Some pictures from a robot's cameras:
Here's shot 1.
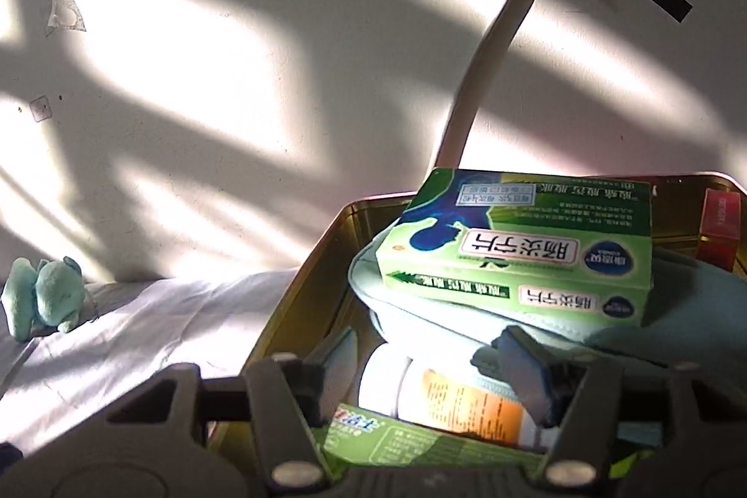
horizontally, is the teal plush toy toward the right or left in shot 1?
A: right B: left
B
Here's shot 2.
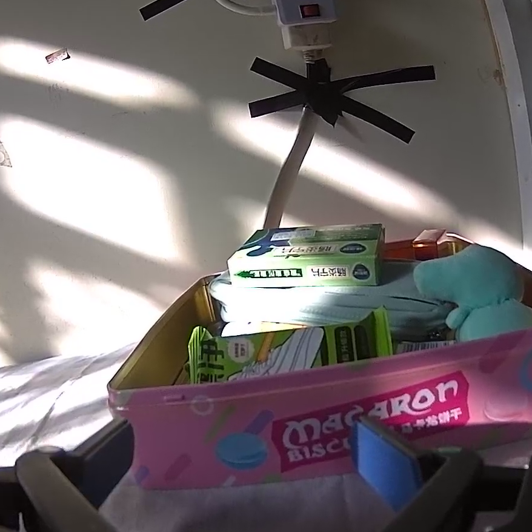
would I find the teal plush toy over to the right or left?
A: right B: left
A
